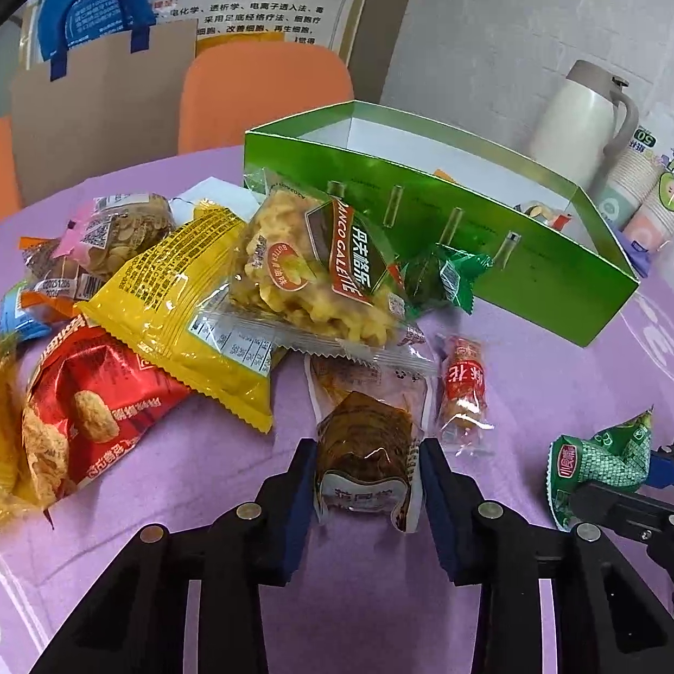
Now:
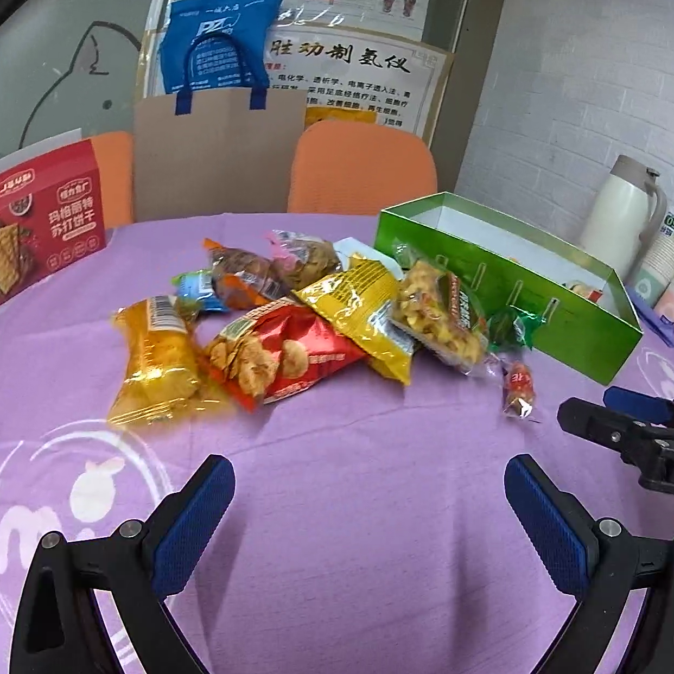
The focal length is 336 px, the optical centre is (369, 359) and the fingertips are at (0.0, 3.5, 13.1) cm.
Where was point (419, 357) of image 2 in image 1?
[295, 357]
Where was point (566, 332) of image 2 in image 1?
[530, 281]
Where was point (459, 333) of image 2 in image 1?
[348, 304]
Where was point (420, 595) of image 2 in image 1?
out of view
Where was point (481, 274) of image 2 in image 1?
[396, 203]
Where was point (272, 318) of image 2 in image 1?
[50, 366]
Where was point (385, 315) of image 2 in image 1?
[217, 308]
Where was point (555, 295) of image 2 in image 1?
[513, 228]
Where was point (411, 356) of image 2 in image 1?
[268, 374]
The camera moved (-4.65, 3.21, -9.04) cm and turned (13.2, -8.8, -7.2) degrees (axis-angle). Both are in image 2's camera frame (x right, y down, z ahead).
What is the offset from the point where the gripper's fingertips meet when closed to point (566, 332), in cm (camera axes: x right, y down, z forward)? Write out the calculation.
In image 1: (530, 281)
Lens distortion: noticeable, but triangulation still works here
Corrected for the turn = (530, 281) rotated by (-13.2, 8.8, 7.2) degrees = (599, 382)
Disparity in y = 382 − 332 = 50 px
Pixels from centre = 382 − 359 = 23 px
Depth = (focal length × move down − pixels from centre × move ahead) ÷ disparity = (336 × 3.21 − 23 × (-9.04)) ÷ 50 = (1078.56 − (-207.92)) ÷ 50 = 1286.48 ÷ 50 = 25.7 cm
Right of the camera ≈ 17.3 cm
Down from the camera ≈ -2.3 cm
Offset = (right, down, depth) − fingertips = (17.3, -2.3, 25.7) − (0.0, 3.5, 13.1) = (17.3, -5.8, 12.6) cm
Between the fingers? no
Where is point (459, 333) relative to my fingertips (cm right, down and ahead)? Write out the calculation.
In image 1: (348, 304)
Lens distortion: small
Corrected for the turn = (348, 304) rotated by (-13.2, 8.8, 7.2) degrees = (402, 383)
Disparity in x = 402 − 459 = -57 px
Pixels from centre = 402 − 369 = 33 px
Depth = (focal length × move right − pixels from centre × move ahead) ÷ disparity = (336 × (-4.65) − 33 × (-9.04)) ÷ (-57) = (-1562.4 − (-298.32)) ÷ (-57) = -1264.08 ÷ (-57) = 22.2 cm
Right of the camera ≈ 6.1 cm
Down from the camera ≈ -1.7 cm
Offset = (right, down, depth) − fingertips = (6.1, -1.7, 22.2) − (0.0, 3.5, 13.1) = (6.1, -5.2, 9.1) cm
Between the fingers? no
